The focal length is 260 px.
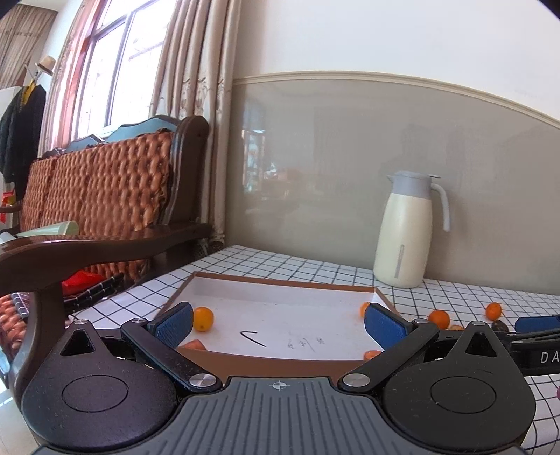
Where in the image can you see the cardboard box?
(276, 363)

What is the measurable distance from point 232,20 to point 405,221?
85.8 cm

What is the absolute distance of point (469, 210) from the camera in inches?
23.36

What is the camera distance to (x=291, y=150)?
0.748 metres

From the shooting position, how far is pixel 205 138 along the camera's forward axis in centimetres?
76.2

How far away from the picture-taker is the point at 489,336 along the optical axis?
6.9cm

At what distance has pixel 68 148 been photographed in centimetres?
99.9

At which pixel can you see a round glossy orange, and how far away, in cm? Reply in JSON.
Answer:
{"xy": [202, 318], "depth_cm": 34.1}

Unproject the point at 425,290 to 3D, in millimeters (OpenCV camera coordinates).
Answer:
(350, 117, 557)

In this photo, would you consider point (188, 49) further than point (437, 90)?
Yes

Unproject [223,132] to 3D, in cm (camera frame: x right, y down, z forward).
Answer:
(-17.9, -34.5, 76.7)

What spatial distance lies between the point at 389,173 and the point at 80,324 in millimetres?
733

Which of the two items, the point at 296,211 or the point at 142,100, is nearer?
the point at 296,211

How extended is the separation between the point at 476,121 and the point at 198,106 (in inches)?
34.27

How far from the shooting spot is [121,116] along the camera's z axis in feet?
3.801

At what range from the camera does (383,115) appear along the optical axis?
0.635 metres

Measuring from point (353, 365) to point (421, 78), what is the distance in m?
0.759

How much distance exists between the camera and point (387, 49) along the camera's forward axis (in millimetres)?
591

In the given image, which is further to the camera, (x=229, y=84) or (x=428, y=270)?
(x=229, y=84)
